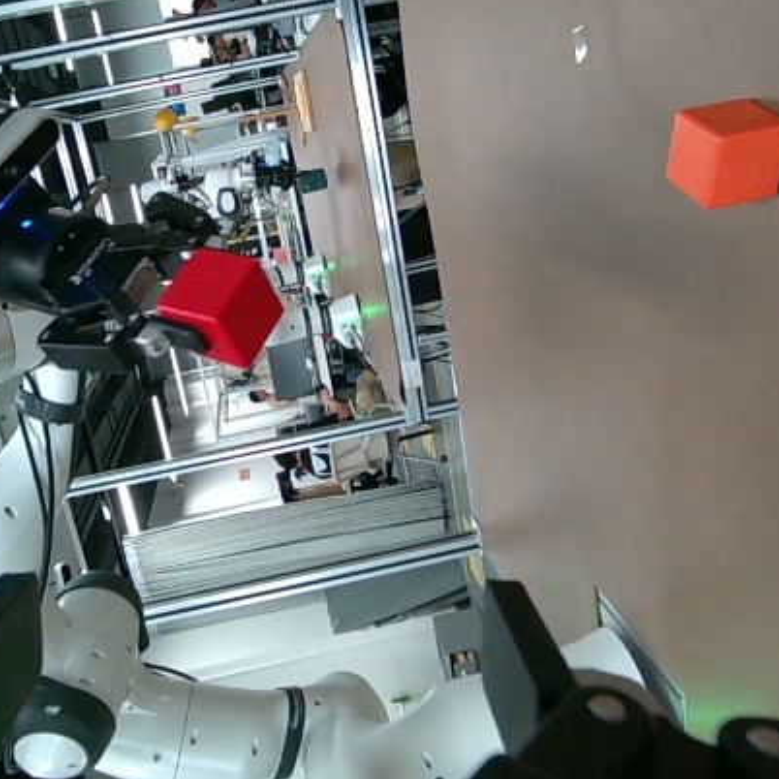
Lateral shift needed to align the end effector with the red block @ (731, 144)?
261 mm to the right.
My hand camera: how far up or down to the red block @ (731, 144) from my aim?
Nudge it 132 mm up.
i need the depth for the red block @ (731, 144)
Maybe 445 mm.
